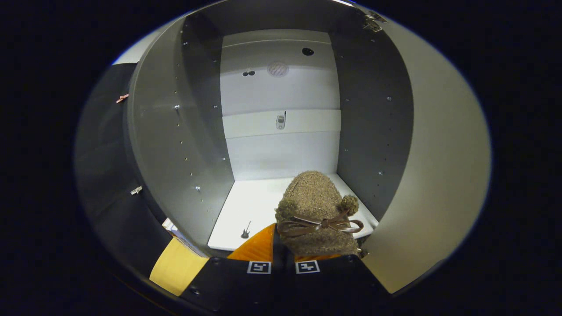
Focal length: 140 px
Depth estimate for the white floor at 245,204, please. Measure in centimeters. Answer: Somewhere near 33.1 cm.
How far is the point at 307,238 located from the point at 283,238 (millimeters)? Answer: Just about 21 mm.
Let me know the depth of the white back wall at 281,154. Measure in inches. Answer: 16.7 in, roughly.
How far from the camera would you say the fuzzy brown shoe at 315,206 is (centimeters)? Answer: It's 13.5 cm away.
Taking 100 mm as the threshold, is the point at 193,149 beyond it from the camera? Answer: yes
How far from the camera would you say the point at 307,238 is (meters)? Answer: Approximately 0.099 m.
